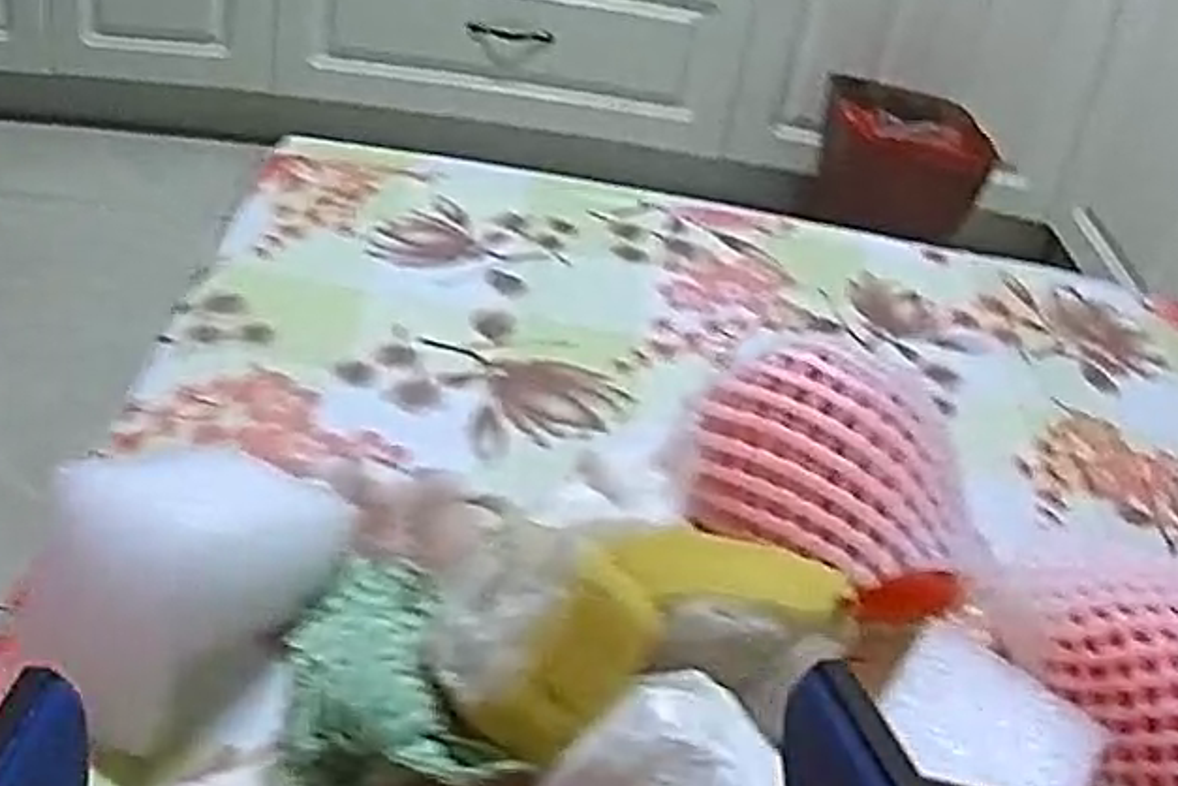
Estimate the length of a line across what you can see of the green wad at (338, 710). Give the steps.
Real size ≈ 4.2 cm
Edges: (280, 738), (432, 667)
Size in pixels = √((432 - 280)² + (738 - 667)²) = 168 px
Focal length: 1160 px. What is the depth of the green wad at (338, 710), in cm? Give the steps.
Distance = focal length · real size / size in pixels = 1160 · 4.2 / 168 = 29.0 cm
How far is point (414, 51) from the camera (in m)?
1.75
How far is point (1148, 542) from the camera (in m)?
0.40
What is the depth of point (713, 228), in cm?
55.6
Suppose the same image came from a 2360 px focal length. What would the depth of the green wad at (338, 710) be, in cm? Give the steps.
Distance = focal length · real size / size in pixels = 2360 · 4.2 / 168 = 59.0 cm
